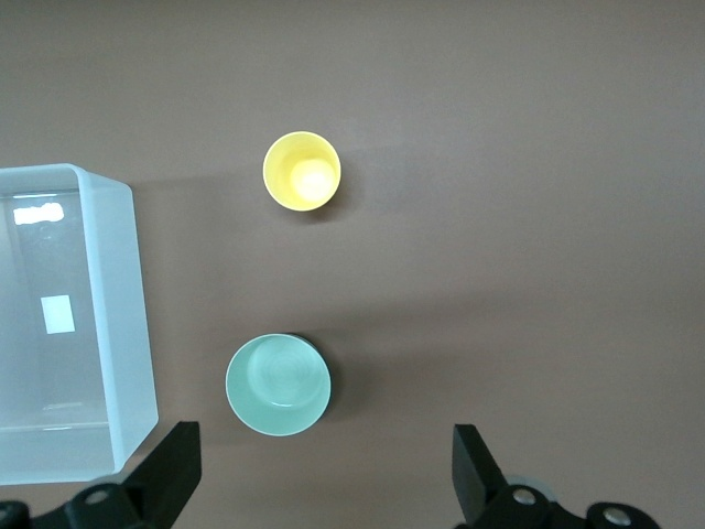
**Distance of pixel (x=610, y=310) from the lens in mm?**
505 mm.

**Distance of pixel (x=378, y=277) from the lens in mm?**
511 mm.

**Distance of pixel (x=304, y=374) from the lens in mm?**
524 mm.

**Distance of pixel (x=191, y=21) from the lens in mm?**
480 mm.

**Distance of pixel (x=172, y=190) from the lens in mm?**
505 mm.

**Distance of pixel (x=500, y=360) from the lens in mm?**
517 mm.

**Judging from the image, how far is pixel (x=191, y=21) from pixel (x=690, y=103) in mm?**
567 mm.

